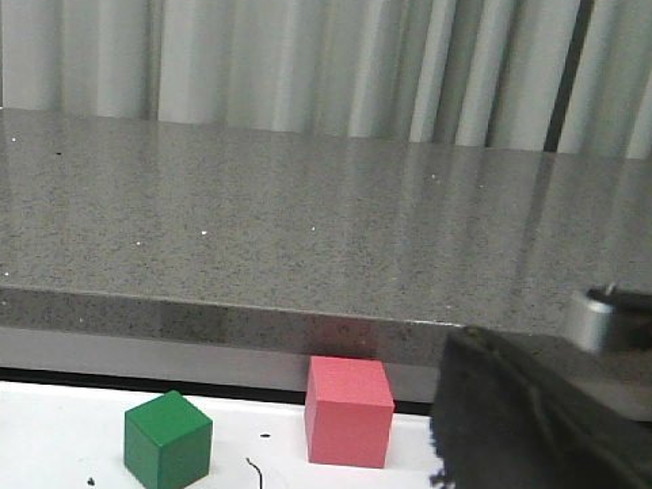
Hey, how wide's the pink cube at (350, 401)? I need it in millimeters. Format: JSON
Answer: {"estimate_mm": 69}
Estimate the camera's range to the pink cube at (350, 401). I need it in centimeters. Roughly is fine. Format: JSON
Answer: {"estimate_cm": 51}
